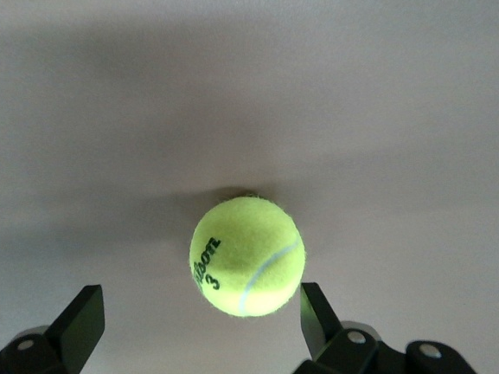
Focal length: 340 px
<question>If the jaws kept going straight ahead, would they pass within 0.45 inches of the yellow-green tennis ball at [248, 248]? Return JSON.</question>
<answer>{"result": false}</answer>
